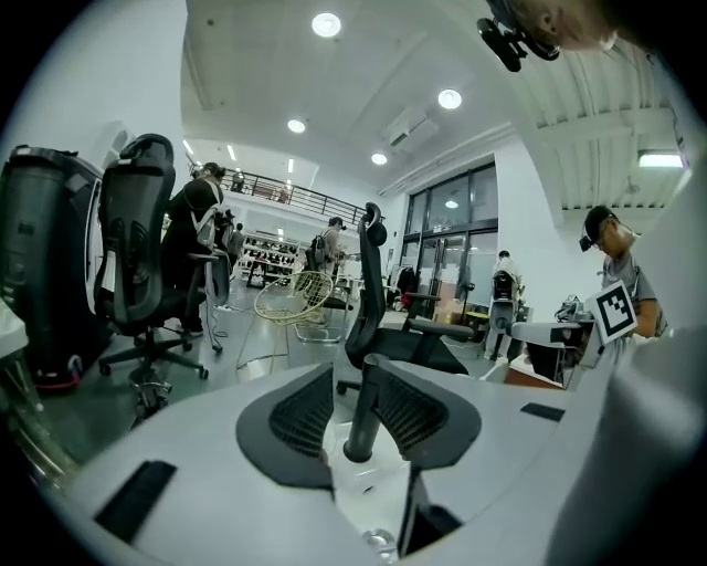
For the black tap post seen at 366,415 versus the surface at 316,323, the deeper object is the surface at 316,323.
Given the surface at 354,191 and the surface at 430,220, the farther one from the lens is the surface at 354,191.
The depth of the surface at 273,160 is 4.53 m.
Relative to the camera, the surface at 357,143 sits at a depth of 4.50 m.
The z-distance from the camera to the surface at 322,133 is 4.13 m.
The distance between the lens and the surface at 446,186 is 4.44 m.
